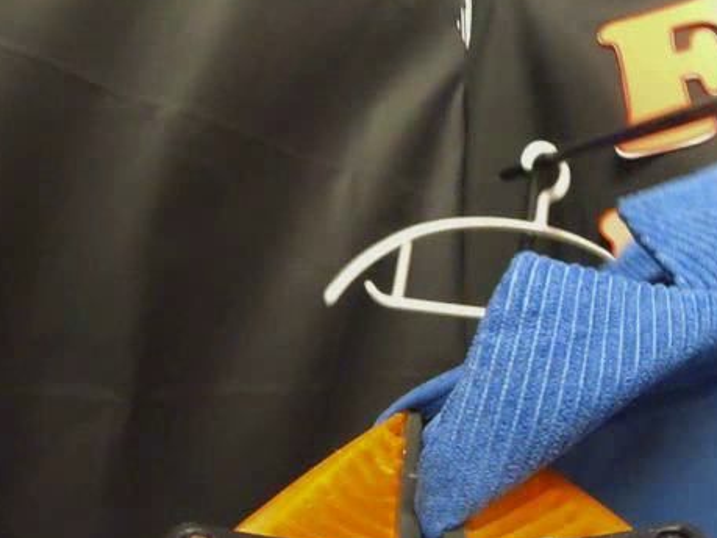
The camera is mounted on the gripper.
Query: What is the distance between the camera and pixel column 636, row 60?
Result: 669 millimeters
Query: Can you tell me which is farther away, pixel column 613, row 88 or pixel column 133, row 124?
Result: Pixel column 613, row 88
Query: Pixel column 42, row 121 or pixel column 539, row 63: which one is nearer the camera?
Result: Pixel column 42, row 121
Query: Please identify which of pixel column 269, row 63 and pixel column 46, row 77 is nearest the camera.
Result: Pixel column 46, row 77
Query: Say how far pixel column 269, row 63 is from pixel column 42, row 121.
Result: 327 millimeters
